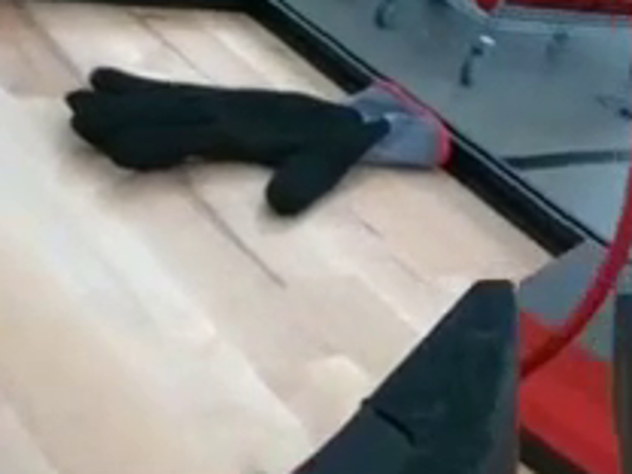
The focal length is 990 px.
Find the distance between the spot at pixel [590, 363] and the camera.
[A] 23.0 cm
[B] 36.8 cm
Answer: [B]
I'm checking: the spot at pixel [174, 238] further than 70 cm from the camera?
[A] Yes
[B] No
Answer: [B]
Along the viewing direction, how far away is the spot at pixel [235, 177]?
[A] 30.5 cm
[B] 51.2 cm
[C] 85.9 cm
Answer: [B]
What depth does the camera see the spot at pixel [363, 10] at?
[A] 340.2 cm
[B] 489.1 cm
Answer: [A]
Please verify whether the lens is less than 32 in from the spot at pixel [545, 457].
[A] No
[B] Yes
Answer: [B]
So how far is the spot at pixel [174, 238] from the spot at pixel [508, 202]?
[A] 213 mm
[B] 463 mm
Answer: [A]
